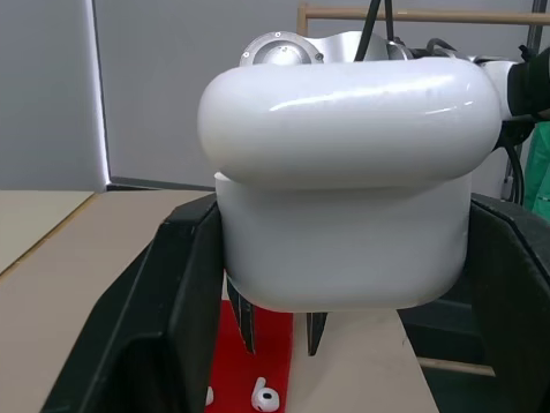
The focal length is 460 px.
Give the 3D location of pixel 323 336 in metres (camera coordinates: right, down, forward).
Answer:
(0.036, 0.095, 0.338)

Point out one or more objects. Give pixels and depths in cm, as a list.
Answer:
- case (343, 194): 8.2 cm

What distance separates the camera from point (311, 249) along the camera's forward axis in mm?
87

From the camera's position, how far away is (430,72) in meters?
0.073

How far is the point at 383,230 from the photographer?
8.4cm

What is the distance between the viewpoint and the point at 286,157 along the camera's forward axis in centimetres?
7.3

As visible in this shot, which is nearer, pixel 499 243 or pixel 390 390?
pixel 499 243

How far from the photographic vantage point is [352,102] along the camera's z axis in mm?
71

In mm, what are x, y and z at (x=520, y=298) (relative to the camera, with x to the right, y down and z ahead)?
(37, 14, 68)

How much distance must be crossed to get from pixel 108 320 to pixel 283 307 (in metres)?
0.038

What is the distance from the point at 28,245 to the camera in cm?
48.8

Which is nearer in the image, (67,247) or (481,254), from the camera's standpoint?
(481,254)

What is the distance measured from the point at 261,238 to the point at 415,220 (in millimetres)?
29

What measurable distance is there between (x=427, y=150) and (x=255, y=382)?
256 mm

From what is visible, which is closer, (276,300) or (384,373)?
(276,300)

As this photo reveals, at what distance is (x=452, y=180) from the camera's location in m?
0.081

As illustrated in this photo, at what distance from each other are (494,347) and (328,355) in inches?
10.09

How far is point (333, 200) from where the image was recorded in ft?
0.271
